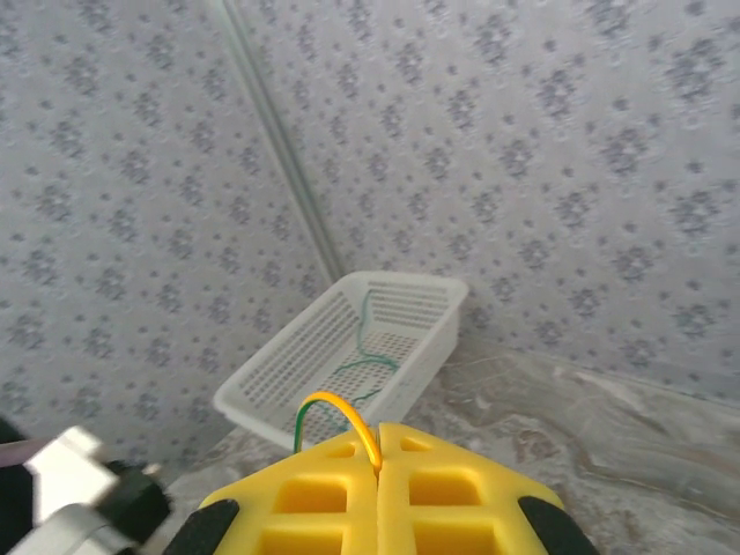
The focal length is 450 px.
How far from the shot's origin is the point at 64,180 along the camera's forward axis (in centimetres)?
59.5

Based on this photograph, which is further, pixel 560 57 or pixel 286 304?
pixel 286 304

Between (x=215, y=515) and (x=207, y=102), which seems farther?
(x=207, y=102)

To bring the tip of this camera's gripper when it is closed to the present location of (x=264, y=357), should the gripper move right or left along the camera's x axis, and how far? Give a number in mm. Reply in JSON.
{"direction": "left", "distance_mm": 169}

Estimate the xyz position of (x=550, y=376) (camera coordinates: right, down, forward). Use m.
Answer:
(0.244, 0.134, 0.613)

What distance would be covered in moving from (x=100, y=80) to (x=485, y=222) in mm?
557

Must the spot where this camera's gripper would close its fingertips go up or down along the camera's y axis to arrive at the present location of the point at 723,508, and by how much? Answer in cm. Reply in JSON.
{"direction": "down", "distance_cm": 17.6}

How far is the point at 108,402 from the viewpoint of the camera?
2.178ft

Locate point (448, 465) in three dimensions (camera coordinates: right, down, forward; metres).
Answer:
(0.012, 0.030, 0.072)

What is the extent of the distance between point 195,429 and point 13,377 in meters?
0.28

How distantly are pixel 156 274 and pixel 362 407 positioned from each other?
373mm

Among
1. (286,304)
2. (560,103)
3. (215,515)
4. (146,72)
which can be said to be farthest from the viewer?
(286,304)

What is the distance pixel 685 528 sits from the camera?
1.336ft

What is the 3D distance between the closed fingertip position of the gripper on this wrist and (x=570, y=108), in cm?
45.7

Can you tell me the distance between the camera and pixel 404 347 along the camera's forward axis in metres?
0.76

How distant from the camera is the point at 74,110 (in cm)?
59.3

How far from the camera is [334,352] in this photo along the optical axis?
0.80 metres

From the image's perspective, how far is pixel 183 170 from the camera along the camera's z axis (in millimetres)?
698

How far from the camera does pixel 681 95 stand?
1.254ft

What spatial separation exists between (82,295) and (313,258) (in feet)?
1.30

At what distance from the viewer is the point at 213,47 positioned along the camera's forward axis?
70.7cm

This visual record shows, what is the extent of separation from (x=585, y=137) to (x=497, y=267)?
0.734 feet

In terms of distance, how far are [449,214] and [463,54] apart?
21.4 cm

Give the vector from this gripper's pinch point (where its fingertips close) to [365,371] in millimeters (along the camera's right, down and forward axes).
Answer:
(-10, 119, 649)

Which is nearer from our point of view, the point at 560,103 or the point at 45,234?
the point at 560,103

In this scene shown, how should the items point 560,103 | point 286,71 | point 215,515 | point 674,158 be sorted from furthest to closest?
point 286,71
point 560,103
point 674,158
point 215,515

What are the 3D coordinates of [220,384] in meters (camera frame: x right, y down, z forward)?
(-0.264, 0.186, 0.785)
